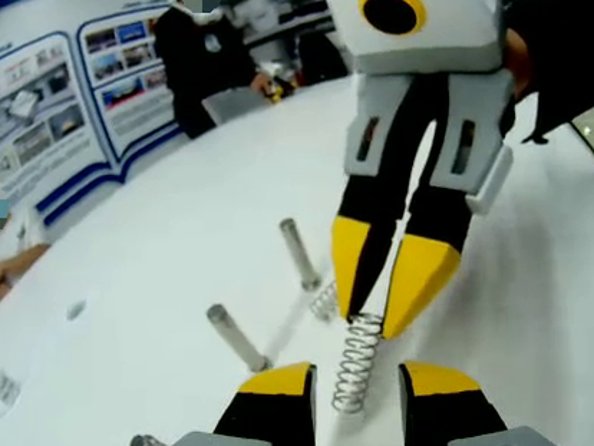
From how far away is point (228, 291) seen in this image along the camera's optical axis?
0.852 feet

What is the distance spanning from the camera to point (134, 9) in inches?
68.43

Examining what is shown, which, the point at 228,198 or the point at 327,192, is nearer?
the point at 327,192

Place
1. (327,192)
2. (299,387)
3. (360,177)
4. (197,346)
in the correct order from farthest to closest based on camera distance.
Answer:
(327,192) → (197,346) → (360,177) → (299,387)

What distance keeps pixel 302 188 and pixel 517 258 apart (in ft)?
0.893

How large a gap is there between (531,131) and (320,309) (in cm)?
39.7

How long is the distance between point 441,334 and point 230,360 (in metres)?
0.140

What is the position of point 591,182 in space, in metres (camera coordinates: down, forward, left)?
(-0.042, 0.197, -0.292)

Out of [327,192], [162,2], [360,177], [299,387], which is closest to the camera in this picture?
[299,387]

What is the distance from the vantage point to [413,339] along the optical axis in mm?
160

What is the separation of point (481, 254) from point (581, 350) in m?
0.106

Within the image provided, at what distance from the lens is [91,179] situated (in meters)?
1.739

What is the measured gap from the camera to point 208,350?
0.680ft

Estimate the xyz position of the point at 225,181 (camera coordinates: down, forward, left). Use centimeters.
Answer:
(-7.2, 52.5, 12.6)

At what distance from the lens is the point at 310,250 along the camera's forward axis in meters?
0.271

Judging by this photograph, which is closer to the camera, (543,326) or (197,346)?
(543,326)

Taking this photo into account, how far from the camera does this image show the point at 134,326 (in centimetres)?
26.0

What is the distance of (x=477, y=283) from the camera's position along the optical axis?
174 mm

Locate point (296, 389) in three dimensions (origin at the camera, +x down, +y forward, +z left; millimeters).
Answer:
(53, 88, 2)

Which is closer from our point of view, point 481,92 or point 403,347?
point 481,92

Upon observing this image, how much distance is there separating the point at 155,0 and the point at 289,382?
2.901m

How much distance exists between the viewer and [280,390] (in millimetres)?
86

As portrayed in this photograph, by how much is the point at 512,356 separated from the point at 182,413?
0.673ft
